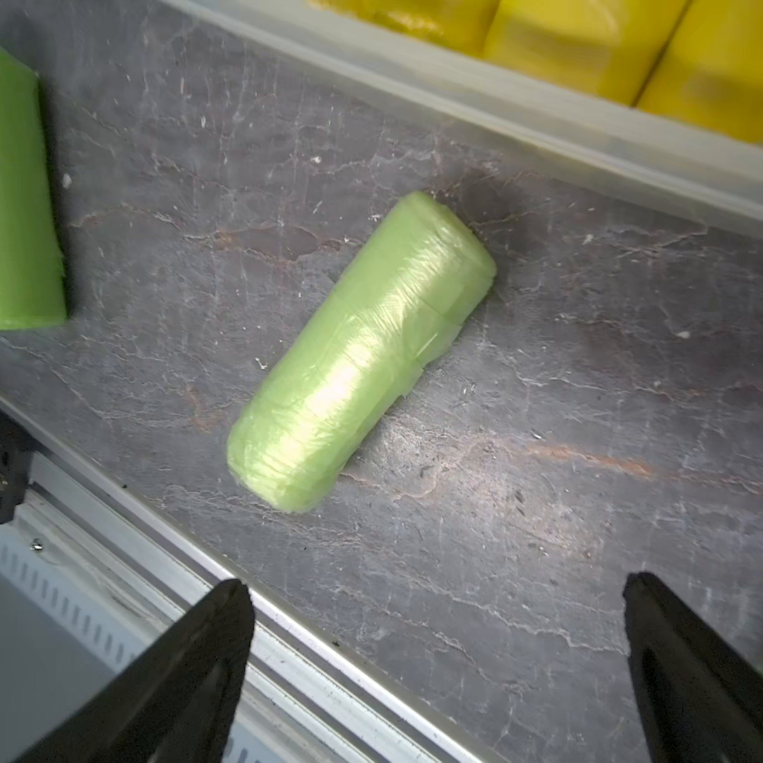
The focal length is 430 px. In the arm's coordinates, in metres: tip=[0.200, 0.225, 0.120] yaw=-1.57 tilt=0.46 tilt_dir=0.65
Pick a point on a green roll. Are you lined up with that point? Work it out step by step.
Green roll: pixel (389, 319)
Spot straight below the gripper: (504, 459)
Offset right in the image: about -0.039 m
Offset up in the image: about 0.060 m
Image right, in the arm's axes = (cos(yaw), sin(yaw)) = (cos(-1.57), sin(-1.57)) = (0.001, -1.000)
Image up, in the arm's axes = (-sin(yaw), cos(yaw)) = (1.000, 0.001)
Move = offset right * image right + offset up * image up = -0.039 * (0.001, -1.000) + 0.060 * (1.000, 0.001) = (0.060, 0.039) m
New position = tip + move = (0.200, 0.225) + (0.060, 0.039) = (0.260, 0.264) m
Length of the move = sqrt(0.060^2 + 0.039^2) = 0.072 m
Lined up (within 0.02 m)? 0.072 >= 0.02, so no
